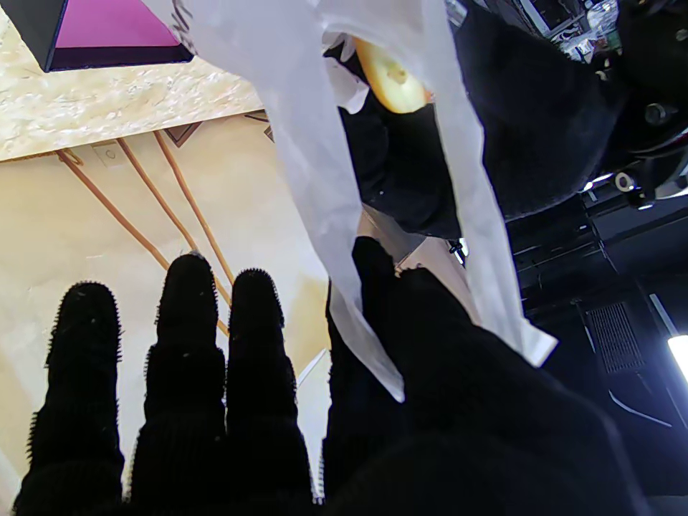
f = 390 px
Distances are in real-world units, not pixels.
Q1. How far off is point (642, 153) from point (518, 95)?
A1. I get 87 millimetres.

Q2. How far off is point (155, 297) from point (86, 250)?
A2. I get 101 millimetres.

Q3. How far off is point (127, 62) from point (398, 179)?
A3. I get 237 millimetres.

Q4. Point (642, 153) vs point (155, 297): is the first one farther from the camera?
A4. nope

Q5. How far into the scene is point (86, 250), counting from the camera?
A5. It's about 429 millimetres away.

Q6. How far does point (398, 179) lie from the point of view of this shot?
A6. I'd say 164 millimetres.

